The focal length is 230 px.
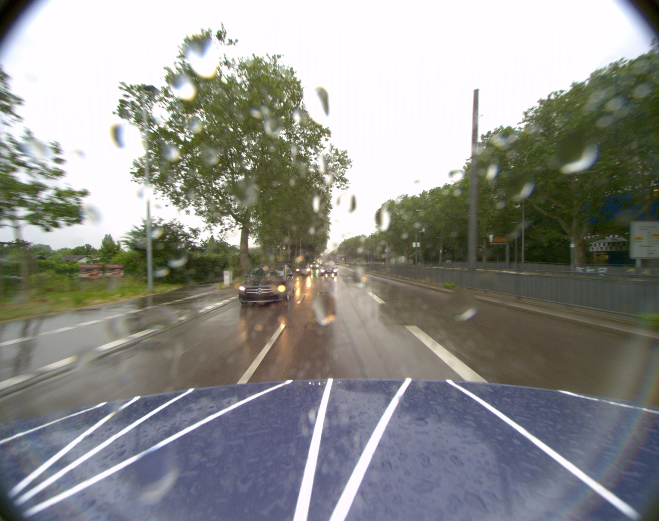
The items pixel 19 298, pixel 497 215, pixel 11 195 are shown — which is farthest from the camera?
pixel 497 215

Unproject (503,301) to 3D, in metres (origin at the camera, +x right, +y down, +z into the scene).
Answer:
(5.73, 1.28, 7.68)

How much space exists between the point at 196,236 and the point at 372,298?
17863mm

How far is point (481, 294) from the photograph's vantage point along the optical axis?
8.89m

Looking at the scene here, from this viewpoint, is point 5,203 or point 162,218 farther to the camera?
point 162,218

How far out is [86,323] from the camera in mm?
6357

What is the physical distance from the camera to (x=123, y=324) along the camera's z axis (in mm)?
6344

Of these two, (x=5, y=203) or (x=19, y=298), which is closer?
(x=5, y=203)

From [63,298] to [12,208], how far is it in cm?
427

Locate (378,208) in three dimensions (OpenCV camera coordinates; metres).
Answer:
(16.29, -18.20, 78.12)

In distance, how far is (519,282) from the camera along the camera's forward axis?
7.22m

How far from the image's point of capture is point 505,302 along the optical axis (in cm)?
750

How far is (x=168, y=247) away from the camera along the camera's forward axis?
1731 centimetres

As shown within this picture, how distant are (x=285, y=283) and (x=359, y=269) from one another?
29.1 meters

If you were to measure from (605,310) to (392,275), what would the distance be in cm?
1504

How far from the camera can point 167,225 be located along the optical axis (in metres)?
16.2

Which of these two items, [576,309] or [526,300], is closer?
[576,309]

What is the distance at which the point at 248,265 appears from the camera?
20.1 metres

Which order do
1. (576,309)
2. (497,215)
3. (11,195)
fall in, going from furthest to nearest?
(497,215) > (11,195) > (576,309)

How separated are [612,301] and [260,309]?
29.6ft

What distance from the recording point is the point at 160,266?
16.4 meters

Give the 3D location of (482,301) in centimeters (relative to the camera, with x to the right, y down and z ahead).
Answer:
(531, 133, 810)

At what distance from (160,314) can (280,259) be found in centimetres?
2755
